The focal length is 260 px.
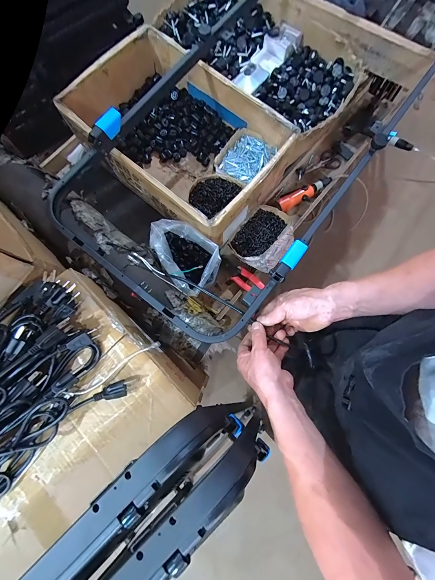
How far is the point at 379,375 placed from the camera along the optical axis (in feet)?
0.972

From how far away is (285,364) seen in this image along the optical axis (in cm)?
65.1

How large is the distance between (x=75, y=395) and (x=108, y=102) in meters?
0.804

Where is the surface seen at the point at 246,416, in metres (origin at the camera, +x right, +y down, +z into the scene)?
(0.090, 0.393, 0.825)

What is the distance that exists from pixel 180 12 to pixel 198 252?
77.9 cm

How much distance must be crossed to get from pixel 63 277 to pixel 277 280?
0.392 m

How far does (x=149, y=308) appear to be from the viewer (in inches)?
21.20

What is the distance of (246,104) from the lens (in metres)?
0.700

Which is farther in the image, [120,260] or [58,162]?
[58,162]

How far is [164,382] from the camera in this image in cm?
44.3

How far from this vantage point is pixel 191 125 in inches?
31.76

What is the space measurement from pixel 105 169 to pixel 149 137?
0.168 meters

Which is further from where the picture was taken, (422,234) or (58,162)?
(422,234)

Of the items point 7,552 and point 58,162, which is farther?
point 58,162

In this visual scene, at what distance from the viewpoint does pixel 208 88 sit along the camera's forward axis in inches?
29.46

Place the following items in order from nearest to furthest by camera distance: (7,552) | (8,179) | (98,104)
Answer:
(7,552) → (8,179) → (98,104)

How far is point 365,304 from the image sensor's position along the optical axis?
0.443 meters

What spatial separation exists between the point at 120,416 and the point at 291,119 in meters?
0.881

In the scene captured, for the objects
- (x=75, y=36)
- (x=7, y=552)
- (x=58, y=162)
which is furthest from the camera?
(x=75, y=36)

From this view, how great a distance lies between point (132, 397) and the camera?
0.438 m

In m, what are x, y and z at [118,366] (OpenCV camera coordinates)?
(-0.166, 0.128, 0.445)

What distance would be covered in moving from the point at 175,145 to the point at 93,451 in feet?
2.640

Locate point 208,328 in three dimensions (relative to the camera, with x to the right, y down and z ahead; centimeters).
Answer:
(-1.9, 8.0, 54.2)
